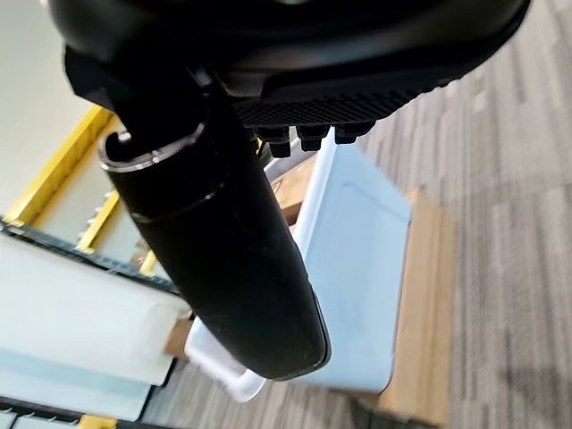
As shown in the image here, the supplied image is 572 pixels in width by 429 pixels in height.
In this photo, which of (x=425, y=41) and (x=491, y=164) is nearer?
(x=425, y=41)

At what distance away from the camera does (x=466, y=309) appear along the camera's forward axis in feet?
2.08

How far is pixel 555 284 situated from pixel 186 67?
29.27 inches

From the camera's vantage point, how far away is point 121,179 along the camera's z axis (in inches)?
1.77

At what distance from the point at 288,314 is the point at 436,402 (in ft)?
2.15

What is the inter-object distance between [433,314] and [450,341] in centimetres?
8.0

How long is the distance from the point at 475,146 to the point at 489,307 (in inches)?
20.09

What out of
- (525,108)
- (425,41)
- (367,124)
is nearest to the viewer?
(425,41)

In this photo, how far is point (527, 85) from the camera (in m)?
0.77

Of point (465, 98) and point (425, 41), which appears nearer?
point (425, 41)

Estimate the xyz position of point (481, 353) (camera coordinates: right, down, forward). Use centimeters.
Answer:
(41.3, 27.3, 57.0)

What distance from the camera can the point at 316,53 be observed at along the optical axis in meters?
0.04

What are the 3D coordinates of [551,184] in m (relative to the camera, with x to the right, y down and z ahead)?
(0.607, -0.090, 0.611)

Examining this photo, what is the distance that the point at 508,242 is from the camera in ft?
2.07

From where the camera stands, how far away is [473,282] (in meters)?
0.65

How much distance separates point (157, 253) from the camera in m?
0.05

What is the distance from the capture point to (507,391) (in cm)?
50.8
